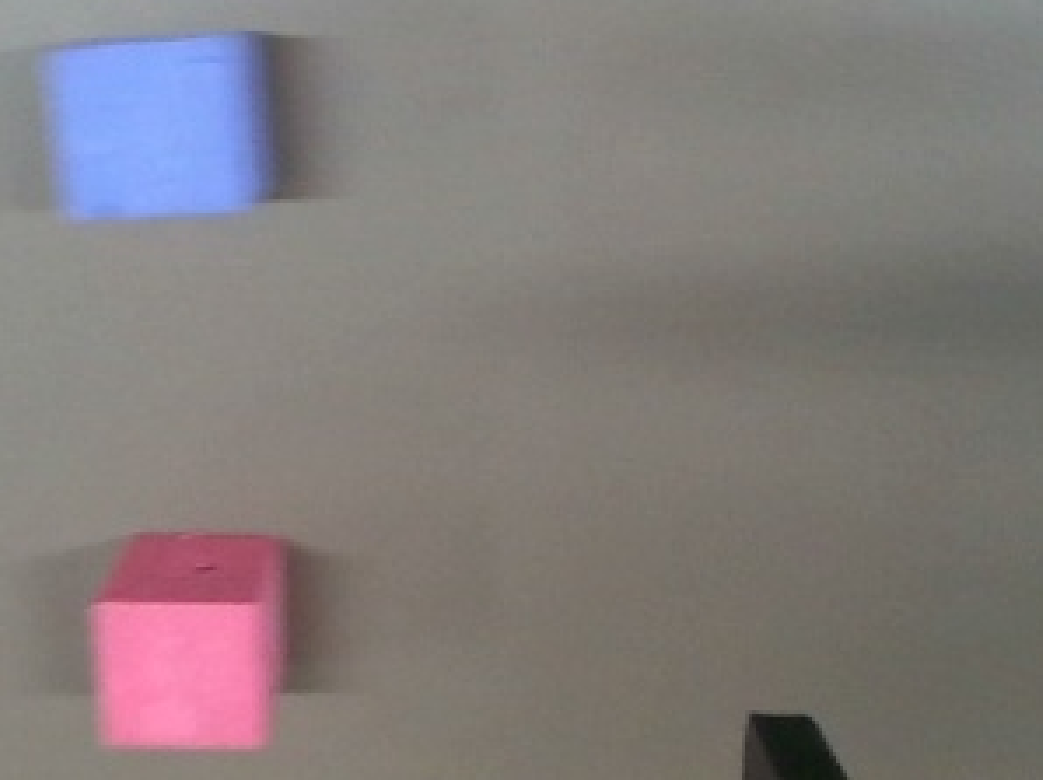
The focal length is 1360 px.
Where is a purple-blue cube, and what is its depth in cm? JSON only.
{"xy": [159, 124], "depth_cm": 45.2}
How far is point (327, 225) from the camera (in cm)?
52.0
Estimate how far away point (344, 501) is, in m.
0.546
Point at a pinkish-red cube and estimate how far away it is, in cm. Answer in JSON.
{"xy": [190, 610], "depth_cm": 49.2}
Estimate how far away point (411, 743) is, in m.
0.570
